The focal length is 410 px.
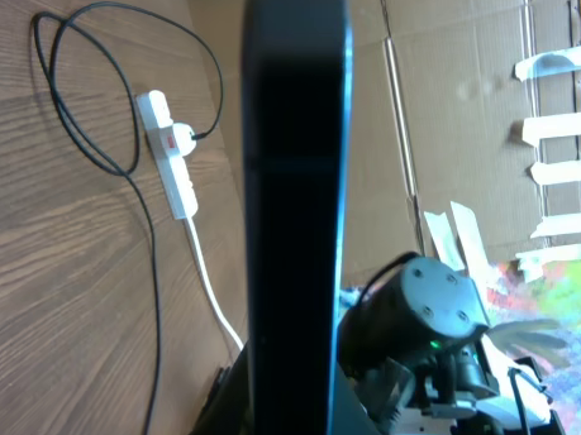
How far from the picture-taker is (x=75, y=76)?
48.7cm

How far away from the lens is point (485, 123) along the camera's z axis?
37.57 inches

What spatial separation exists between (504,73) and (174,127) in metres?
0.753

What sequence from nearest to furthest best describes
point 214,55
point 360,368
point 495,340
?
point 360,368 → point 214,55 → point 495,340

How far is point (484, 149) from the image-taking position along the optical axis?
0.971 m

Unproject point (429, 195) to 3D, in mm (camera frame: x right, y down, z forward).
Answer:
(345, -55, 1013)

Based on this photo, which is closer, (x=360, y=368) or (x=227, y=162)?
(x=360, y=368)

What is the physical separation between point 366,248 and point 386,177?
193mm

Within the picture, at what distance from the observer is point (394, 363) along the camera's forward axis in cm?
28.3

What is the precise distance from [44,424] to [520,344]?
45.49 inches

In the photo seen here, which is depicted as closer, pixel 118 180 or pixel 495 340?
pixel 118 180

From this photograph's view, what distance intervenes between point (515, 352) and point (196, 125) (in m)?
1.033

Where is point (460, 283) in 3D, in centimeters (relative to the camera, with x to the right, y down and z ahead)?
(11.4, 4.5, 27.6)

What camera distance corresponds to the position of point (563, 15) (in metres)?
0.882

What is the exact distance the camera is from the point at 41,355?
14.31 inches

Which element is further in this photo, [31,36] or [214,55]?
[214,55]

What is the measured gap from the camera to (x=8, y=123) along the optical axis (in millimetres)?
375

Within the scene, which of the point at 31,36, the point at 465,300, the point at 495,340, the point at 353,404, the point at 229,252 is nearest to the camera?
the point at 353,404

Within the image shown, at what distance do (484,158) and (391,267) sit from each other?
2.690 ft

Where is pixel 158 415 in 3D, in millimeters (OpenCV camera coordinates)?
(-167, 251, 523)

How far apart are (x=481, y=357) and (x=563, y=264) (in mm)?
877

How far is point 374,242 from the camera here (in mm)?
1064

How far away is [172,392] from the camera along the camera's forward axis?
1.859 feet
